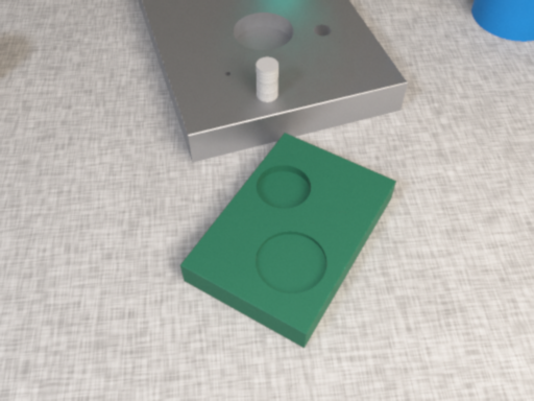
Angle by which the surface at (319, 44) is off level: 0 degrees
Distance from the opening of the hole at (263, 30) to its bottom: 0.5 inches
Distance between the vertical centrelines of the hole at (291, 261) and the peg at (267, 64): 5.2 inches
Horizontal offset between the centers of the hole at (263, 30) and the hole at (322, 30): 1.8 inches
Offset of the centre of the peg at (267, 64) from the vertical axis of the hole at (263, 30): 2.9 inches
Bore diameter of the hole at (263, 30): 1.9 inches
